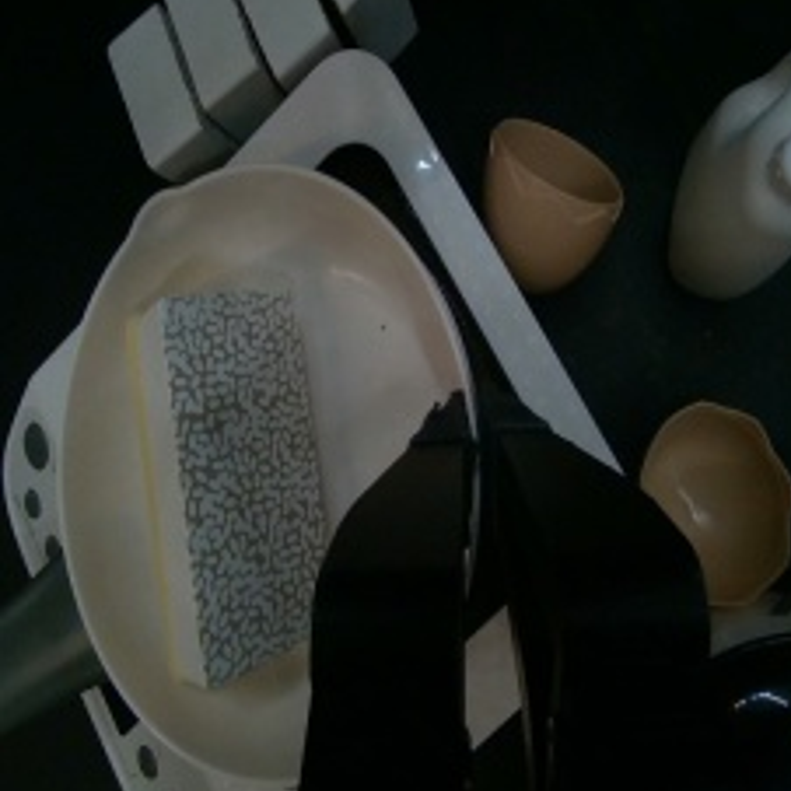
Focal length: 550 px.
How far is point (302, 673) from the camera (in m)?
0.143
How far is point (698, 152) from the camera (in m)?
0.176
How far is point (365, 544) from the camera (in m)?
0.080
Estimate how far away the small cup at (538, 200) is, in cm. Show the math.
Real span ≈ 4.5 cm
Opposite edges: (504, 252), (576, 145)
Apparent span = √((576 - 504)² + (252 - 145)²) = 129 px
Distance = focal length · real span / apparent span = 550 · 4.5 / 129 = 19.2 cm
